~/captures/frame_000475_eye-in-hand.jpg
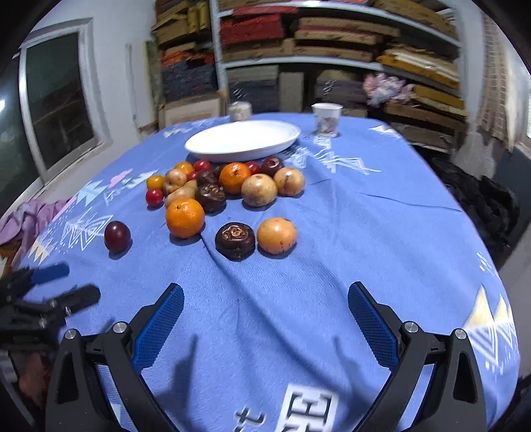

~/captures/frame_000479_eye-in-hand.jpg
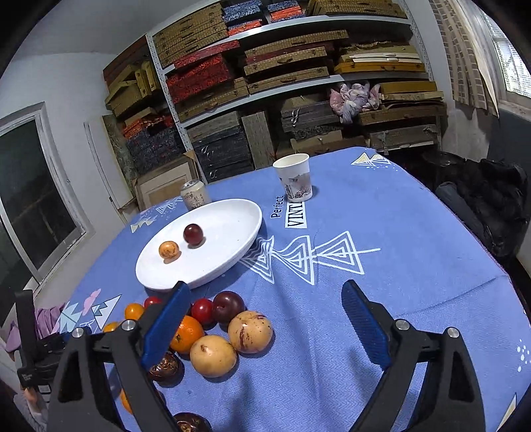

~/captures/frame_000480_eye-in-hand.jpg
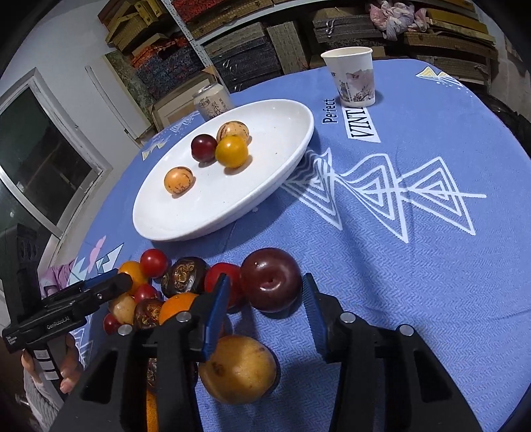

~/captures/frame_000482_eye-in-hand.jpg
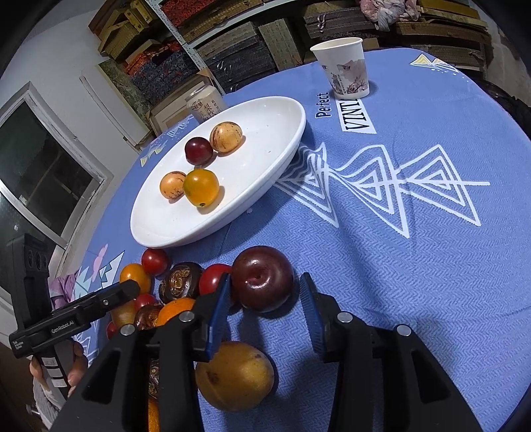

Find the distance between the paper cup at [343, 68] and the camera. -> Around 18.5 cm.
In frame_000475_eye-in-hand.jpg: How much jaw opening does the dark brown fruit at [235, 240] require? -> I'd say 4.1 cm.
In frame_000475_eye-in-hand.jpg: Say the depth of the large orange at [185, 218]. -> It's 21.2 cm away.
